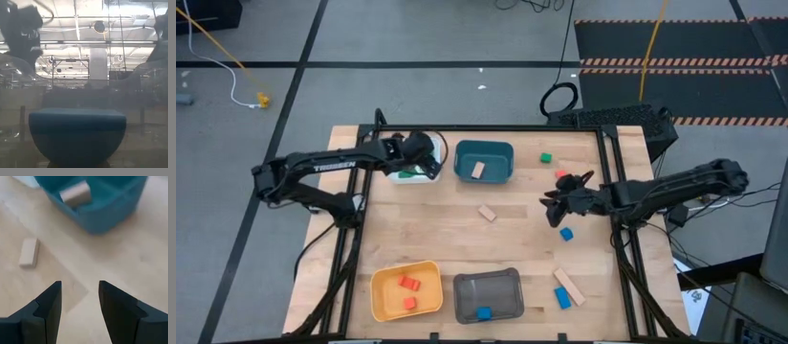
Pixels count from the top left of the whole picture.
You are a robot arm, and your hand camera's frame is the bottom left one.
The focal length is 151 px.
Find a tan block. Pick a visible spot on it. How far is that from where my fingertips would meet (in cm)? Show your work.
Where the fingertips would meet: at (79, 286), depth ≈ 10.9 cm
Tan block: at (29, 252), depth ≈ 28.4 cm
Ahead = object depth − fingertip depth = 28.4 − 10.9 = 17.5 cm
Right of the fingertips ≈ -7.7 cm
Down from the fingertips ≈ -3.4 cm
Straight-line distance = √(ahead² + right² + down²) = √(17.5² + (-7.7)² + (-3.4)²) = 19.4 cm
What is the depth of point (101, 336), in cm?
19.6
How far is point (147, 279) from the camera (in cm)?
21.9
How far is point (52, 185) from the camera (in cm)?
34.7
